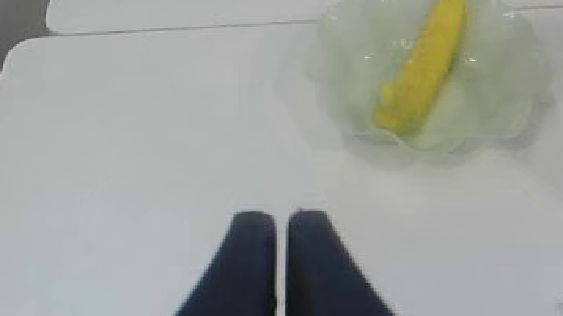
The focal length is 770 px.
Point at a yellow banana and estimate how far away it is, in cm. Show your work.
Position in the image: (406, 98)
Edges: (410, 53), (447, 71)
Apparent size = sqrt((447 - 410)^2 + (71 - 53)^2) = 41 px
Actual size ≈ 3.7 cm
Depth = focal length * actual size / apparent size = 770 * 3.7 / 41 = 69.5 cm
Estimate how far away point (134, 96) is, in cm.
76.6
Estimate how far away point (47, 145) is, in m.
0.729
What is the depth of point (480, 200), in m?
0.654
